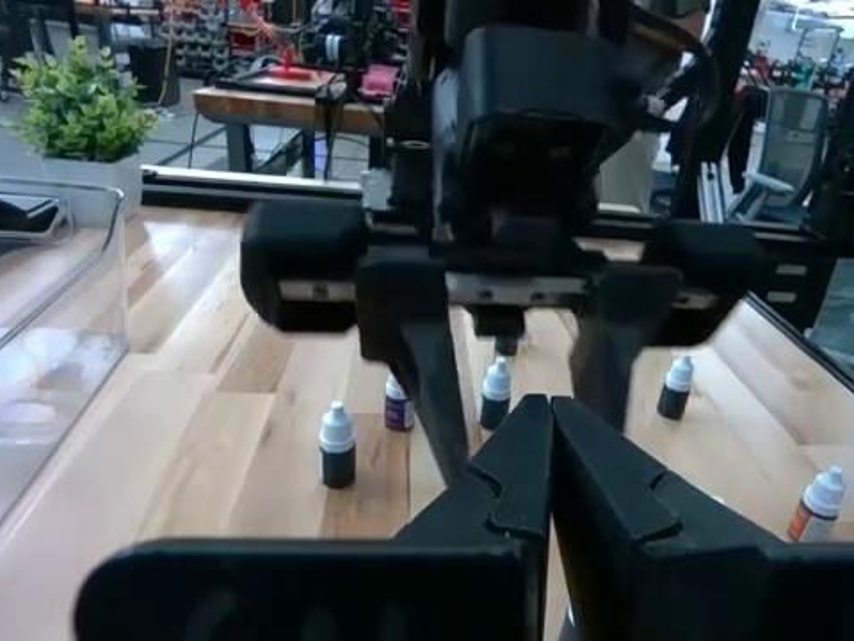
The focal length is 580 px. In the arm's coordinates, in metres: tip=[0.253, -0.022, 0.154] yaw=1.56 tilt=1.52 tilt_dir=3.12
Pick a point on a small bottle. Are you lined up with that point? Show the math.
Small bottle: at (335, 437)
Spot straight below the gripper: below the image
Gap right in the image ≈ -0.088 m
Gap up in the image ≈ 0.161 m
Image right, in the arm's axes = (cos(yaw), sin(yaw)) = (cos(1.56), sin(1.56)) = (0.011, 1.000)
Image up, in the arm's axes = (-sin(yaw), cos(yaw)) = (-1.000, 0.011)
Move = gap right × image right + gap up × image up = -0.088 × (0.011, 1.000) + 0.161 × (-1.000, 0.011) = (-0.162, -0.086) m
New position = tip + move = (0.253, -0.022) + (-0.162, -0.086) = (0.091, -0.108) m
Length of the move = √((-0.162)² + (-0.086)²) = 0.183 m
Lined up (within 0.02 m)? 0.183 ≥ 0.02, so no
